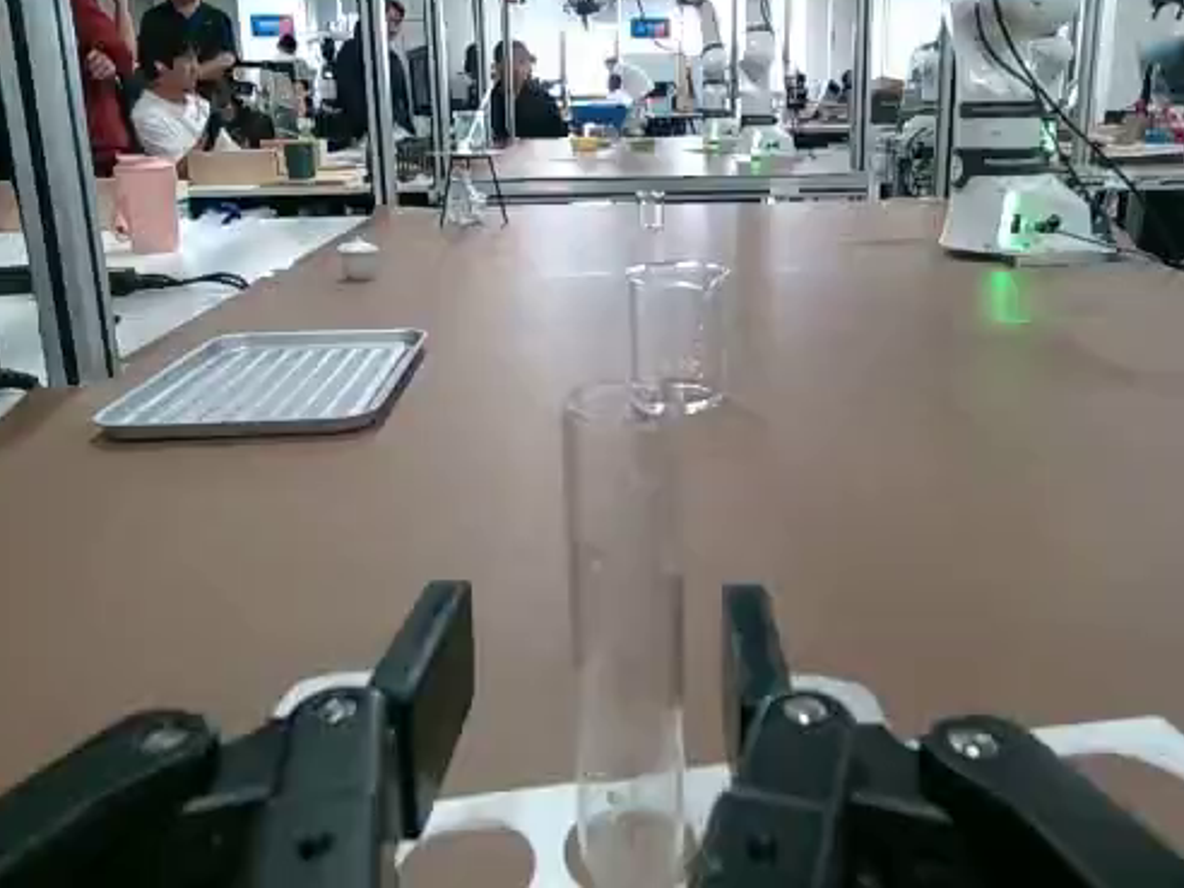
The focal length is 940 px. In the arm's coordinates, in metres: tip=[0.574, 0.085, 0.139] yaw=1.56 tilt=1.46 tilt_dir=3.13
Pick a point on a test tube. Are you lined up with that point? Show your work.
Test tube: at (622, 460)
Where the gripper would land, going straight down: below the picture
Gap right in the picture ≈ 0.006 m
Gap up in the picture ≈ -0.017 m, after correcting for the viewing angle (in raw pixels, the point is above the landing spot)
Picture right, in the arm's axes = (cos(yaw), sin(yaw)) = (cos(1.56), sin(1.56)) = (0.011, 1.000)
Picture up, in the arm's axes = (-sin(yaw), cos(yaw)) = (-1.000, 0.011)
Move = gap right × picture right + gap up × picture up = 0.006 × (0.011, 1.000) + (-0.017) × (-1.000, 0.011) = (0.017, 0.006) m
Target = tip + move = (0.574, 0.085) + (0.017, 0.006) = (0.591, 0.091) m
Distance to move = √(0.017² + 0.006²) = 0.018 m
Lined up (within 0.02 m)? 0.018 < 0.02, so yes
